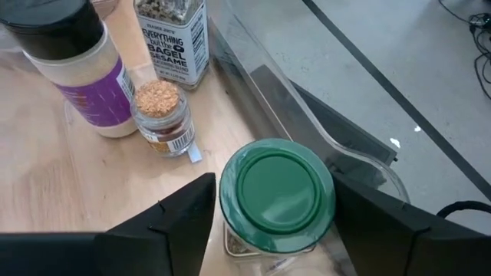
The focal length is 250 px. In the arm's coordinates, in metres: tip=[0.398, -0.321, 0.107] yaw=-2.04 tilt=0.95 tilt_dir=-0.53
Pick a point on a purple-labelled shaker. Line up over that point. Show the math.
Purple-labelled shaker: pixel (77, 69)
Going straight down, the gripper lands at: (270, 181)
Error right in the picture ≈ -0.111 m
Error up in the picture ≈ 0.070 m
Picture right, in the arm's axes = (cos(yaw), sin(yaw)) = (cos(-2.04), sin(-2.04)) = (-0.452, -0.892)
Picture up, in the arm's axes = (-sin(yaw), cos(yaw)) = (0.892, -0.452)
Move = error right × picture right + error up × picture up = -0.111 × (-0.452, -0.892) + 0.070 × (0.892, -0.452) = (0.113, 0.067) m
Target = tip + move = (0.398, -0.321) + (0.113, 0.067) = (0.511, -0.254) m
Length of the move = √(0.113² + 0.067²) = 0.131 m
Already lined up (within 0.02 m)? 0.131 ≥ 0.02, so no
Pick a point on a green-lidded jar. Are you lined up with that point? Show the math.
Green-lidded jar: pixel (277, 191)
Going straight down, the gripper lands at: (270, 181)
Error right in the picture ≈ -0.001 m
Error up in the picture ≈ -0.012 m
Picture right, in the arm's axes = (cos(yaw), sin(yaw)) = (cos(-2.04), sin(-2.04)) = (-0.452, -0.892)
Picture up, in the arm's axes = (-sin(yaw), cos(yaw)) = (0.892, -0.452)
Move = error right × picture right + error up × picture up = -0.001 × (-0.452, -0.892) + (-0.012) × (0.892, -0.452) = (-0.010, 0.006) m
Target = tip + move = (0.398, -0.321) + (-0.010, 0.006) = (0.388, -0.315) m
Length of the move = √((-0.010)² + 0.006²) = 0.012 m
Lined up (within 0.02 m)? 0.012 < 0.02, so yes
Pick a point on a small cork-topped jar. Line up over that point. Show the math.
Small cork-topped jar: pixel (160, 115)
Going straight down, the gripper lands at: (270, 181)
Error right in the picture ≈ -0.067 m
Error up in the picture ≈ 0.064 m
Picture right, in the arm's axes = (cos(yaw), sin(yaw)) = (cos(-2.04), sin(-2.04)) = (-0.452, -0.892)
Picture up, in the arm's axes = (-sin(yaw), cos(yaw)) = (0.892, -0.452)
Move = error right × picture right + error up × picture up = -0.067 × (-0.452, -0.892) + 0.064 × (0.892, -0.452) = (0.087, 0.031) m
Target = tip + move = (0.398, -0.321) + (0.087, 0.031) = (0.485, -0.290) m
Length of the move = √(0.087² + 0.031²) = 0.092 m
Already lined up (within 0.02 m)? 0.092 ≥ 0.02, so no
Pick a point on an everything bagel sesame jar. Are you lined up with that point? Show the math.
Everything bagel sesame jar: pixel (173, 38)
Going straight down, the gripper lands at: (270, 181)
Error right in the picture ≈ -0.065 m
Error up in the picture ≈ 0.124 m
Picture right, in the arm's axes = (cos(yaw), sin(yaw)) = (cos(-2.04), sin(-2.04)) = (-0.452, -0.892)
Picture up, in the arm's axes = (-sin(yaw), cos(yaw)) = (0.892, -0.452)
Move = error right × picture right + error up × picture up = -0.065 × (-0.452, -0.892) + 0.124 × (0.892, -0.452) = (0.140, 0.002) m
Target = tip + move = (0.398, -0.321) + (0.140, 0.002) = (0.538, -0.319) m
Length of the move = √(0.140² + 0.002²) = 0.140 m
Lined up (within 0.02 m)? 0.140 ≥ 0.02, so no
